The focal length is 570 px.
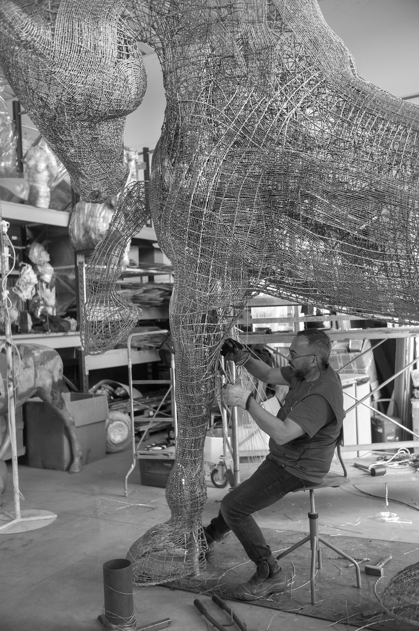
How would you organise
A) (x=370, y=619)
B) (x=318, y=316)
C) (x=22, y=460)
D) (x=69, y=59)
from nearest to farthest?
(x=69, y=59) → (x=370, y=619) → (x=318, y=316) → (x=22, y=460)

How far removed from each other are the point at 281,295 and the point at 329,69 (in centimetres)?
78

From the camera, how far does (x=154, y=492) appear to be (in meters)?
4.12

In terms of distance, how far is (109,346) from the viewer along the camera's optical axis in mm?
2318

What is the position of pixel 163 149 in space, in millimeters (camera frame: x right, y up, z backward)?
(-164, 588, -2002)

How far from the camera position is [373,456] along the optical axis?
14.2 feet

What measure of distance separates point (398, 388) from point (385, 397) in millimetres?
649

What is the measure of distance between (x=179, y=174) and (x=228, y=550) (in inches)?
74.7

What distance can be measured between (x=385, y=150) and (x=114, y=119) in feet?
2.96

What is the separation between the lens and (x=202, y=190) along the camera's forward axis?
1.86m

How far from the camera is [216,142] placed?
1.87 metres

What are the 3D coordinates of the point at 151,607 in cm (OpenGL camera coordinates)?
(-24, -119, -231)

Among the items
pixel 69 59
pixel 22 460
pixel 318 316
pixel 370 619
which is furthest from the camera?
pixel 22 460

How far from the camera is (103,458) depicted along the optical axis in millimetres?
5180

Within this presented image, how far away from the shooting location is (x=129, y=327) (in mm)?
2285

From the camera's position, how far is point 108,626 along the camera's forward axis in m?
2.05

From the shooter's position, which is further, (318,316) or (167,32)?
(318,316)

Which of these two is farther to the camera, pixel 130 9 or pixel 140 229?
pixel 140 229

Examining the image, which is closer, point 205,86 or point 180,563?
point 205,86

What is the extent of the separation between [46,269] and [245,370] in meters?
2.94

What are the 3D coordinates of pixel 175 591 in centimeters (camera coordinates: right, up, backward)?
(-15, -118, -243)

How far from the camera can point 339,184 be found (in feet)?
5.81

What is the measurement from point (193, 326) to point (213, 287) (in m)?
0.18
